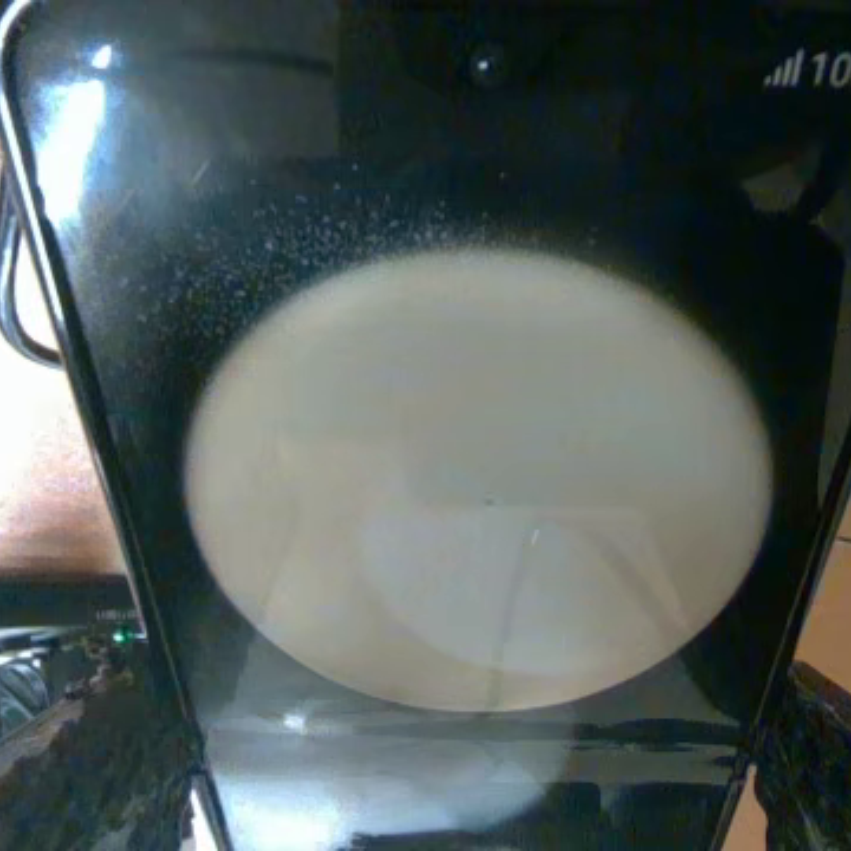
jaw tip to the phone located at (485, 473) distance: 4 cm
